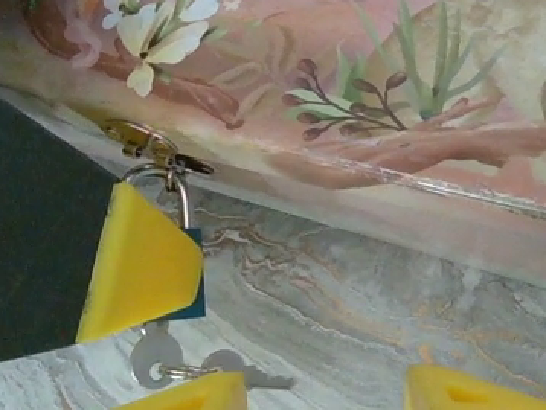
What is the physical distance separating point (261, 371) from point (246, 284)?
3.0 centimetres

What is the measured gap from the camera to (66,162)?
0.130 m

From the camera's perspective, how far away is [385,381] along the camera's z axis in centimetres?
18.7

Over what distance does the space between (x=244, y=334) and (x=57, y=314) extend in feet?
0.297

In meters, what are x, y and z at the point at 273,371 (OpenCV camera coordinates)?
(0.001, 0.055, 0.201)

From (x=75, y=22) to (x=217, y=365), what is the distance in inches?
4.70

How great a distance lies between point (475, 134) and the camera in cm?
11.1

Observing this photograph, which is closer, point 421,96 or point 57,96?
point 421,96

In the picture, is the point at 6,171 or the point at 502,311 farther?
the point at 502,311

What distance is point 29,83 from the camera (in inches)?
6.22

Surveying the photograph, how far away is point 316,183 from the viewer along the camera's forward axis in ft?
0.426

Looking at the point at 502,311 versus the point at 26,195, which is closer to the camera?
the point at 26,195

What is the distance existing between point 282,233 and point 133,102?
0.284ft

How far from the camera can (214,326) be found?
21.4 centimetres

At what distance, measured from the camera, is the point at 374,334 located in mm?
192

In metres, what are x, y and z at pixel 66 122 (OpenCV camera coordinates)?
(-0.055, -0.022, 0.161)

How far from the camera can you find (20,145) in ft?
0.414
